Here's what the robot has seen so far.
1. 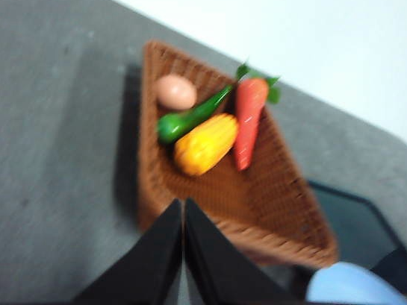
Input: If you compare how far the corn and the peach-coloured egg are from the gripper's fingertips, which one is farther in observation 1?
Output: peach-coloured egg
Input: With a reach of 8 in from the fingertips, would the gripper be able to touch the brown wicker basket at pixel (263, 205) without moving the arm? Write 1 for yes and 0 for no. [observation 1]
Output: 0
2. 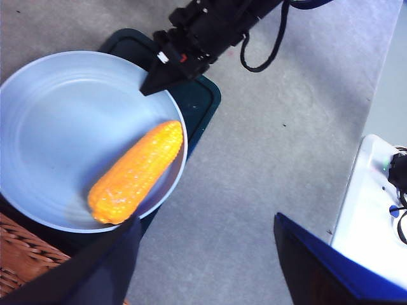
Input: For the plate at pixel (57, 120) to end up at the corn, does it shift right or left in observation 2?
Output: right
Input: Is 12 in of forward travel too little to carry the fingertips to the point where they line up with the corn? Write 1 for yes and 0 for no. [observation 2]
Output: 0
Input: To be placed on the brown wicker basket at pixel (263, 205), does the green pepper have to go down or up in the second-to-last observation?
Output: down
